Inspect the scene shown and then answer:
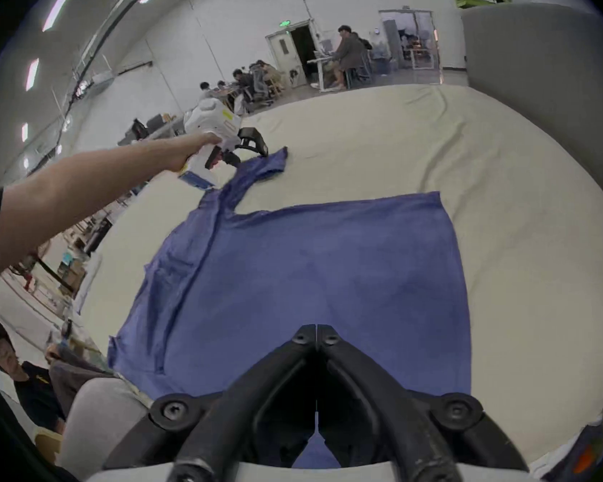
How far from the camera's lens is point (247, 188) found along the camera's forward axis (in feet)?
1.515

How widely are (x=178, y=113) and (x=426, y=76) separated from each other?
887.5cm

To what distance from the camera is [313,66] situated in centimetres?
504.6

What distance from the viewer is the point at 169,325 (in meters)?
0.266

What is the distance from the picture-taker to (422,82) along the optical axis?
276.3 centimetres

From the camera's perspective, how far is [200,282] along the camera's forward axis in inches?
12.18

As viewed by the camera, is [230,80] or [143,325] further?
[230,80]

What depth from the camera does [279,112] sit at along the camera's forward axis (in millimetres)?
956

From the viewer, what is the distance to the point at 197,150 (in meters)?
0.362

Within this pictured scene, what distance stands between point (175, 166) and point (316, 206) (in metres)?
0.296

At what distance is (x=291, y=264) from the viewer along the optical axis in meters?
0.277

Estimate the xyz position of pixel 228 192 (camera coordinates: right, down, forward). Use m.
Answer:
(-0.178, -0.115, 0.466)

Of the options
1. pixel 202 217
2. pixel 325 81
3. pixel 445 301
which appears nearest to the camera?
pixel 445 301

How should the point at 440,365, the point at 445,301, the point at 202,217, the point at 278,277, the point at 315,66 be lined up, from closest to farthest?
1. the point at 440,365
2. the point at 445,301
3. the point at 278,277
4. the point at 202,217
5. the point at 315,66

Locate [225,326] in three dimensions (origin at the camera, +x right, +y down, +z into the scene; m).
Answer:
(-0.101, 0.112, 0.243)

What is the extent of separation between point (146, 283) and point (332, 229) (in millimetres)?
395

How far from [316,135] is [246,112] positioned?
4.735m

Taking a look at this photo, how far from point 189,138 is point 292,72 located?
6.783 metres

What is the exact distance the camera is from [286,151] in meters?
0.528

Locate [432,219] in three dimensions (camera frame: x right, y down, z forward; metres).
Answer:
(0.181, -0.029, 0.245)

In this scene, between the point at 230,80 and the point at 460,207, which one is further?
the point at 230,80

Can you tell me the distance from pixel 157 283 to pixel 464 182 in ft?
1.923
